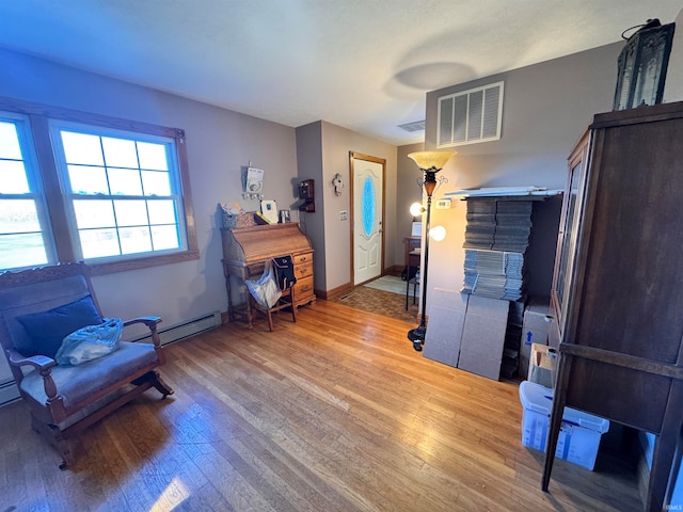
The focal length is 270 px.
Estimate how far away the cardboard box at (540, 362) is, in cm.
165.0
